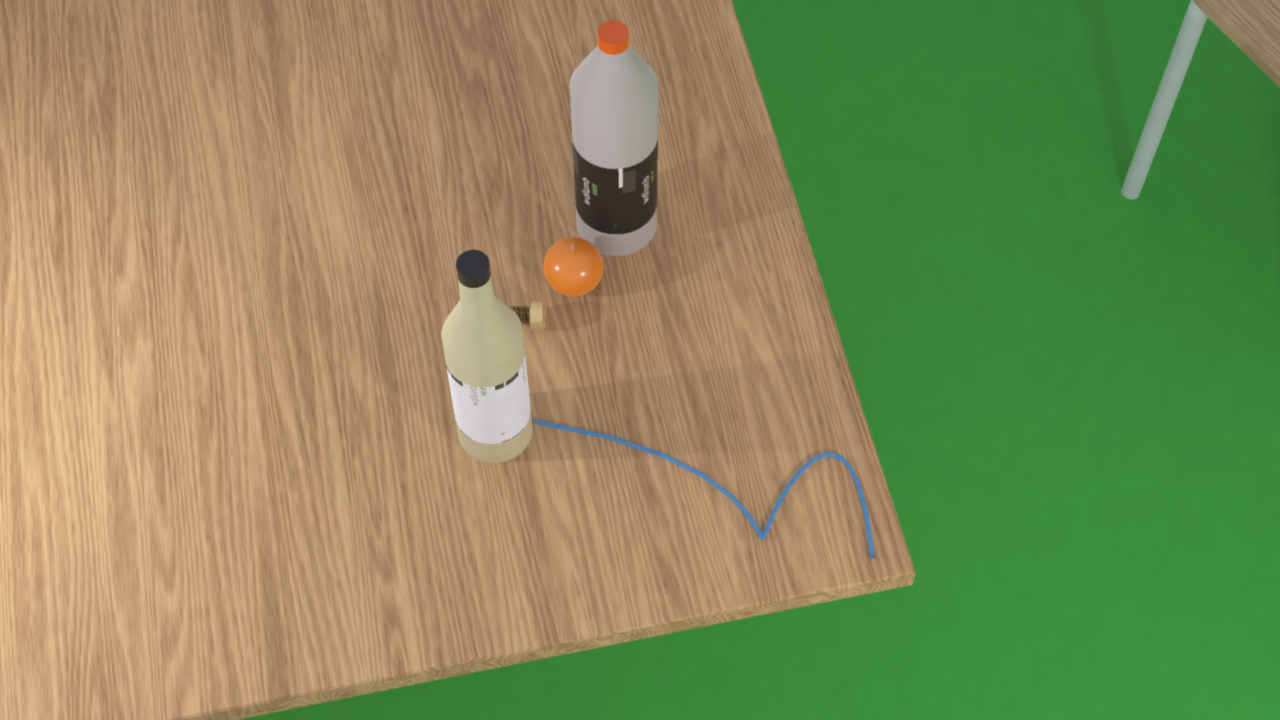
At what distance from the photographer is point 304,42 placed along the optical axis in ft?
7.143

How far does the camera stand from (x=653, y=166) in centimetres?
192.4

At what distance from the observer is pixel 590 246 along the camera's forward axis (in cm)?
196.2

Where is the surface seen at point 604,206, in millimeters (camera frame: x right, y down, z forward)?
(-37, -160, 1944)

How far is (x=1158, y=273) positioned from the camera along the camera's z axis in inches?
109.32

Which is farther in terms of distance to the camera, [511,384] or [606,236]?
[606,236]

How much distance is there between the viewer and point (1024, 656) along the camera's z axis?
2458 mm

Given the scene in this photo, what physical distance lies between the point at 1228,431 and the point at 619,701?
0.949 meters

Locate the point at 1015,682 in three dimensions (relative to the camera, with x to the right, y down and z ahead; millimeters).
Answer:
(491, 422, 2439)

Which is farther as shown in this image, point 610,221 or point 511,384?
point 610,221

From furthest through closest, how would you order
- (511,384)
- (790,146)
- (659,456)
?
(790,146) → (659,456) → (511,384)

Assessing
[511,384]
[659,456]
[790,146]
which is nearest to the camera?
[511,384]

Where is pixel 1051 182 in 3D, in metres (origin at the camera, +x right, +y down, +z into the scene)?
(0.633, -0.273, 2.865)

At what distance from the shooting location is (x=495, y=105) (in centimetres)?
212.8

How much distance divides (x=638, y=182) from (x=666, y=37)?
32.9cm

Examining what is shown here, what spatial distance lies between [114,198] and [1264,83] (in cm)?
183.7

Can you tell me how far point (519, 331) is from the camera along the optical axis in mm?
1741

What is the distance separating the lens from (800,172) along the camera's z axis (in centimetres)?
287.5

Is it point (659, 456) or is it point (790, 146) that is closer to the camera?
point (659, 456)

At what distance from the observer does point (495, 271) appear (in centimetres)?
200.8

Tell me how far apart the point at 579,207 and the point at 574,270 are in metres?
0.078

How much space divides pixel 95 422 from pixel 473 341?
45.9 centimetres

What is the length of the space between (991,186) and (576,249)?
3.617ft
